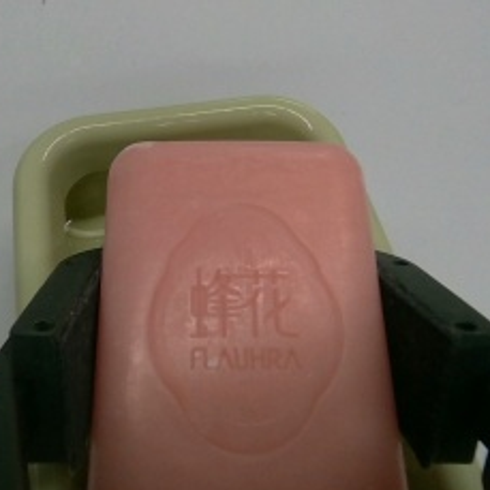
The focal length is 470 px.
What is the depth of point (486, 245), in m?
0.145
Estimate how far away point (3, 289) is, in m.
0.134
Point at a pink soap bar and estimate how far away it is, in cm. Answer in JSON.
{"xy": [247, 414], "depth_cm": 6.7}
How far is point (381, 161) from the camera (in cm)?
15.8
